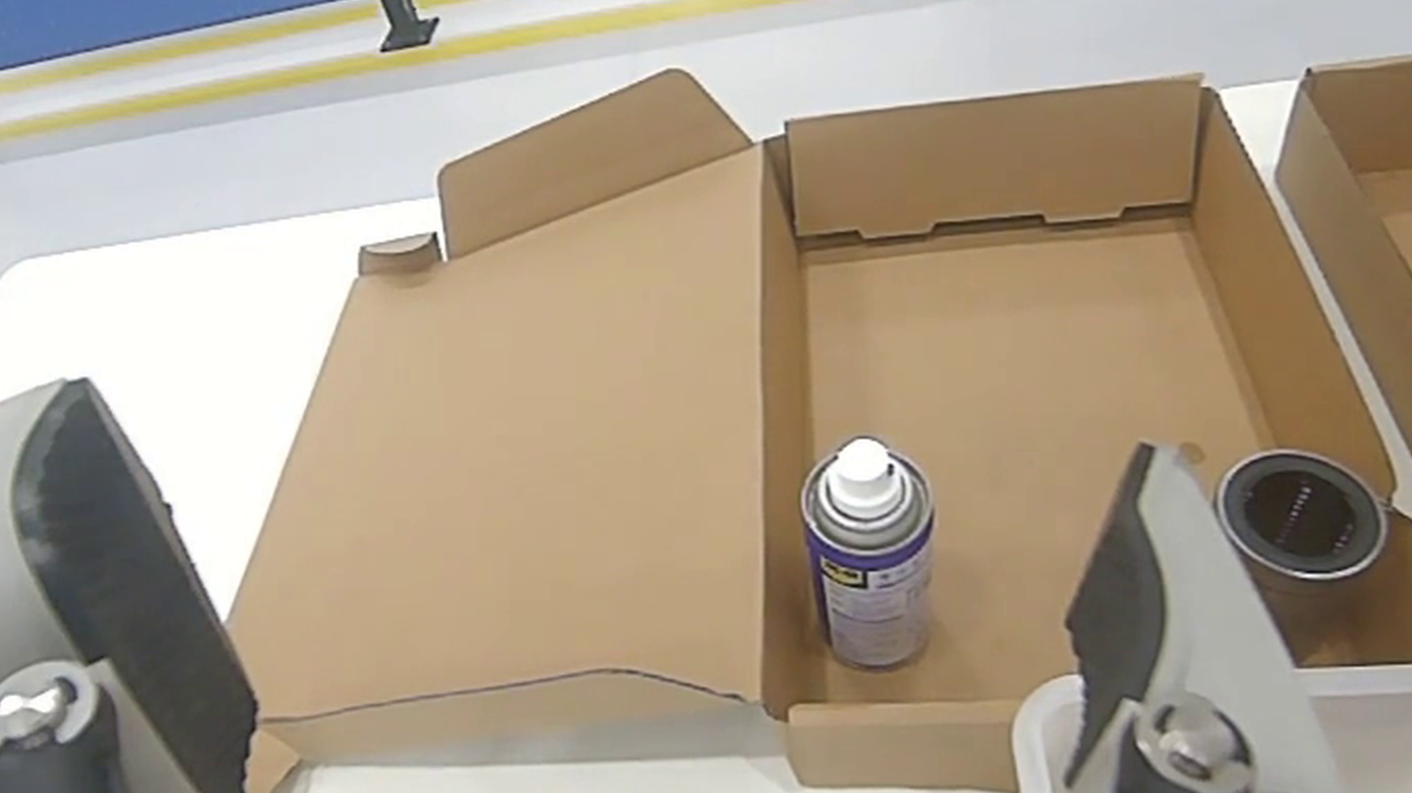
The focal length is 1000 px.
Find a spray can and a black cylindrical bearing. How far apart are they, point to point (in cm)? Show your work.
Spray can: pixel (866, 553), depth ~ 32.5 cm
Black cylindrical bearing: pixel (1305, 520), depth ~ 33.0 cm
Gap across the image ~ 15.2 cm
Depth gap = 33.0 - 32.5 = 0.5 cm
Straight-line distance = sqrt(gap across the image**2 + depth gap**2) = sqrt(15.2**2 + 0.5**2) = 15.2 cm
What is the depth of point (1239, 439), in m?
0.42
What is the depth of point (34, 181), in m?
2.47
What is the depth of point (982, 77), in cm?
190.5
